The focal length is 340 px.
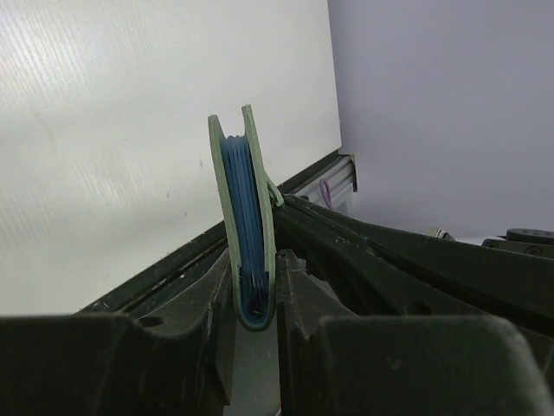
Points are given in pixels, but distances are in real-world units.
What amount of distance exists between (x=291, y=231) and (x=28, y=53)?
278 mm

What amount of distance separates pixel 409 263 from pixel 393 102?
1.997 feet

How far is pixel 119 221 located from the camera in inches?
14.02

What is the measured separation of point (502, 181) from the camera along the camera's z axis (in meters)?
0.618

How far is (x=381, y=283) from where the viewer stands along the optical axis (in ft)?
0.450

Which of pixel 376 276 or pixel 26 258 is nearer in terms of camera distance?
pixel 376 276

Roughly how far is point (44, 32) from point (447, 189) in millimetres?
678

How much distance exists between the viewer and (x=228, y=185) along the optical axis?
0.118 meters

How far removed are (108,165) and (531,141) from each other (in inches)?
25.42

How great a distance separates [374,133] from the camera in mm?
719

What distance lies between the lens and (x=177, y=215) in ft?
1.362

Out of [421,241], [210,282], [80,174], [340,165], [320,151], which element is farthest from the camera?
[340,165]

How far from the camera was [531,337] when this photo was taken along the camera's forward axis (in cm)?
10.8

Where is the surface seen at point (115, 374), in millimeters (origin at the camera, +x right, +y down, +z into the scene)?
(-16, 16, 32)

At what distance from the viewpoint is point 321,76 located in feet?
2.125

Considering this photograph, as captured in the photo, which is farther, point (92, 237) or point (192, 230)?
point (192, 230)

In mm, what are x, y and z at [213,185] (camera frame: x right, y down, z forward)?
(-89, -37, 457)
